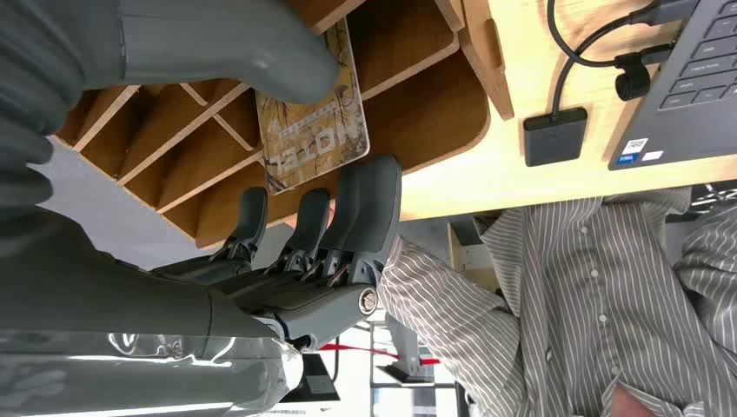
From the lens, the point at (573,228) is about 55.0 cm away.
